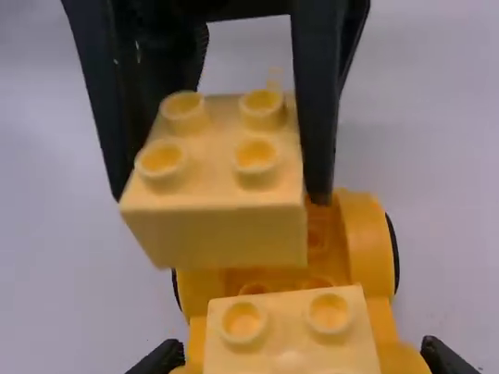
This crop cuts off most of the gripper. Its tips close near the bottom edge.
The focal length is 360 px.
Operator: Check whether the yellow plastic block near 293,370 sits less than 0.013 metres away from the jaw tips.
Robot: No.
